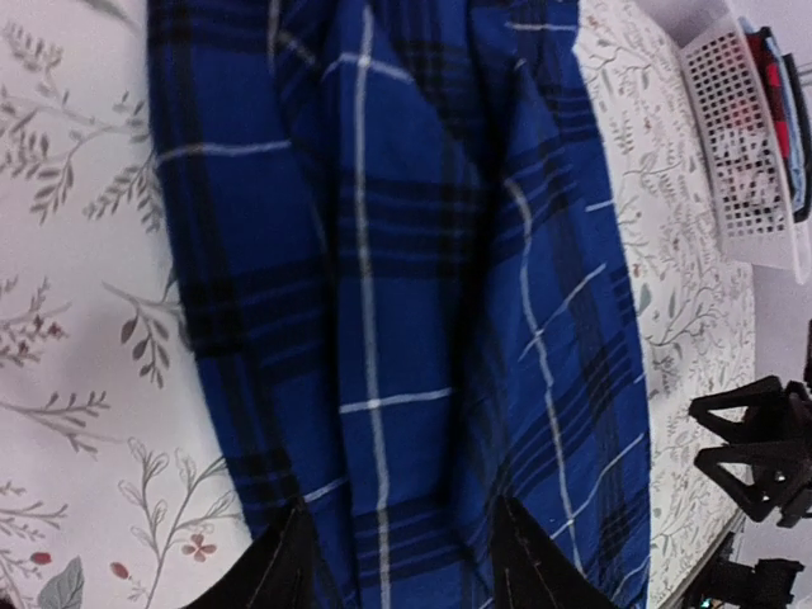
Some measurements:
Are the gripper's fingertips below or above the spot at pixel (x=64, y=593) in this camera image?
above
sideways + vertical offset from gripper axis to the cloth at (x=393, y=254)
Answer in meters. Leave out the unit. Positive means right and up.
(-0.004, 0.035)
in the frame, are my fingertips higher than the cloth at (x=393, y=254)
no
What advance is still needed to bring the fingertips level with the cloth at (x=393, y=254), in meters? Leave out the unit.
0.084
